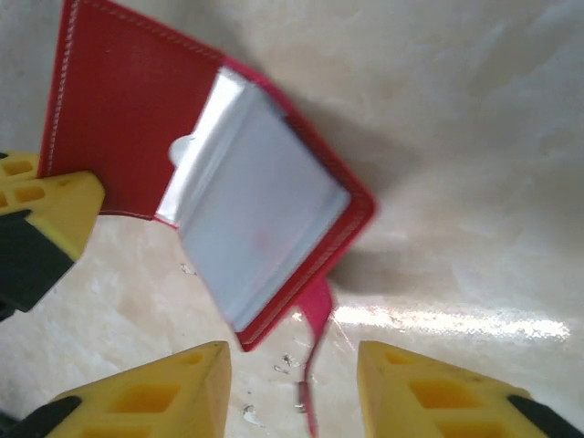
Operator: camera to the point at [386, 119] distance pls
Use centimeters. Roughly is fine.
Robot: About 14 centimeters from the camera.
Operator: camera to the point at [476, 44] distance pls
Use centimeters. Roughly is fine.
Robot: About 12 centimeters from the camera.
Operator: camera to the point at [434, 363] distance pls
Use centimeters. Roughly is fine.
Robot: About 8 centimeters from the camera.
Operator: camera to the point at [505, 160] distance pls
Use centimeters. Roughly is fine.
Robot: About 12 centimeters from the camera.
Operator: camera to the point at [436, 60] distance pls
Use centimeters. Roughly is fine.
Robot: About 12 centimeters from the camera.
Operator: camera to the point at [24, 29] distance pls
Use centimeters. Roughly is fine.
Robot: About 25 centimeters from the camera.
